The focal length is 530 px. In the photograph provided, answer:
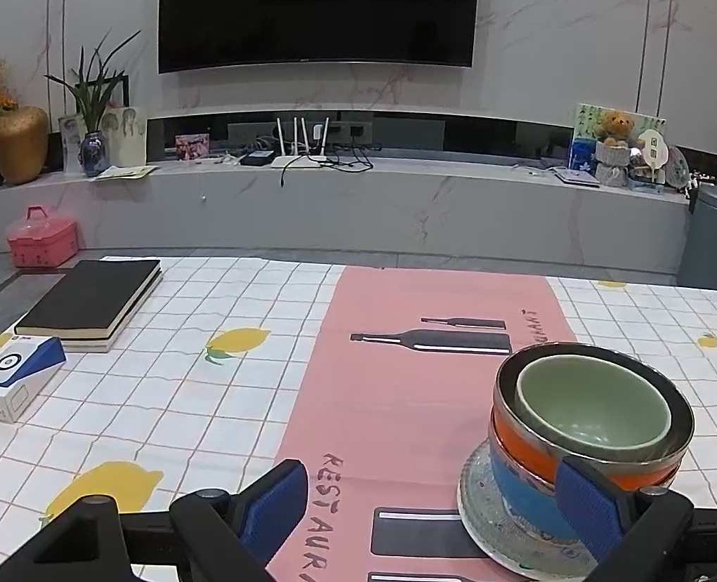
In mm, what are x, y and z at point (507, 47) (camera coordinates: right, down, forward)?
(519, -917, 1748)

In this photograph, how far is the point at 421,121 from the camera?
1.946 m

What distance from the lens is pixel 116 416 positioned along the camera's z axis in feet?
1.453

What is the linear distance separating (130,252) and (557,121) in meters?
1.721

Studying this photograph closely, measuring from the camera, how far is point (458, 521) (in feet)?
1.104

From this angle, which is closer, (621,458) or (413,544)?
(621,458)

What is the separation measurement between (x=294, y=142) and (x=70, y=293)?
1.449 metres

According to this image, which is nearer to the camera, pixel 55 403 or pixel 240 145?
pixel 55 403

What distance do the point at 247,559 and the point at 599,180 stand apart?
1987 millimetres

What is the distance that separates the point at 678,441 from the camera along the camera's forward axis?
0.793 ft

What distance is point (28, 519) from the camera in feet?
1.064

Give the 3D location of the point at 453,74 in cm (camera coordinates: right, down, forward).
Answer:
(33.0, -81.3, 182.4)

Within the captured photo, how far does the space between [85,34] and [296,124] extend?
1083mm

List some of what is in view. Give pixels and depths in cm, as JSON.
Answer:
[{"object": "black book", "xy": [91, 299], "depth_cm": 60.8}, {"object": "white-blue box", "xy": [14, 376], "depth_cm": 44.3}]

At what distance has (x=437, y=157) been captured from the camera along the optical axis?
1.958 metres

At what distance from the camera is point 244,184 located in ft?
6.008

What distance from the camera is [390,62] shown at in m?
1.756
